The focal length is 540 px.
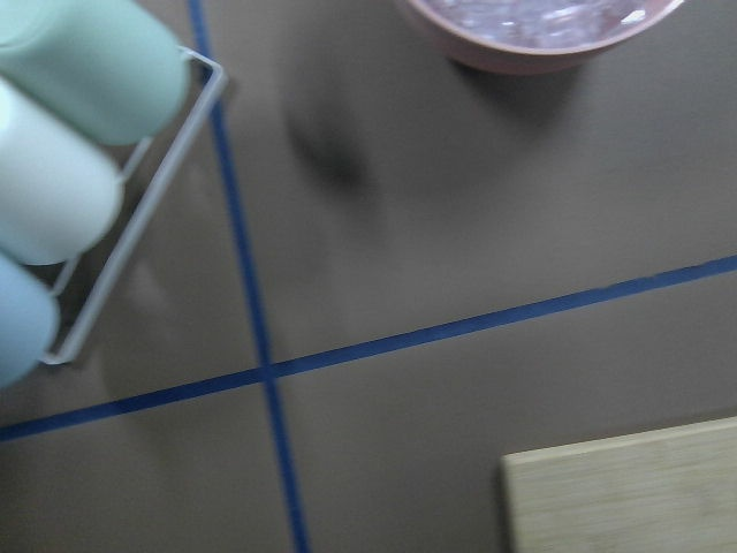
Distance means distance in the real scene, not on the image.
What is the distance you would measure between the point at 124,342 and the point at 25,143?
16.8 centimetres

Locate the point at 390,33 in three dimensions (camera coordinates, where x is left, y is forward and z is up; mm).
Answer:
(-15, 372, 171)

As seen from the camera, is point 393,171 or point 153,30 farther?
point 393,171

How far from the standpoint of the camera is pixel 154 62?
0.27m

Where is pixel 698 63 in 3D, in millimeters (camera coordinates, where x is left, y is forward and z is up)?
(-227, 367, 149)

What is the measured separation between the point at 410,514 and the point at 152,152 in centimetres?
30.0

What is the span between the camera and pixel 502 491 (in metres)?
0.35

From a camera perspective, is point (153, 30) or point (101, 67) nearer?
point (101, 67)

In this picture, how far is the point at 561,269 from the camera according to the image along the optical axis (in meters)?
0.36

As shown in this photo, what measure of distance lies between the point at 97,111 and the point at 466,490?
0.31 metres

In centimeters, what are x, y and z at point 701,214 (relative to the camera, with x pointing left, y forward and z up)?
(-22.5, 36.1, 4.4)

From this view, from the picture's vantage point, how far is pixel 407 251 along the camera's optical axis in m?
0.36

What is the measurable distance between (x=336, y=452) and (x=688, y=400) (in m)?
0.23

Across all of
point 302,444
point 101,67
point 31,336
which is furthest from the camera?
point 302,444

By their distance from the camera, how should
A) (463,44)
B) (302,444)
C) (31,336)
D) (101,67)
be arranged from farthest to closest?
(302,444), (463,44), (31,336), (101,67)

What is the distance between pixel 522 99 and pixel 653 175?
0.10m

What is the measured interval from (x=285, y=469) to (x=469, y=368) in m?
0.14

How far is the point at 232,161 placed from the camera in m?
0.37

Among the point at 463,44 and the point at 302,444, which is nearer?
the point at 463,44

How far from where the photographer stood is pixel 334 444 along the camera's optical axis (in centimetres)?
35.6

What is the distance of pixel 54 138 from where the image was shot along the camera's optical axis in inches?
9.68

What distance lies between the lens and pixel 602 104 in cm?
36.6

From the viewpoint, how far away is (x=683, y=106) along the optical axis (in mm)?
365
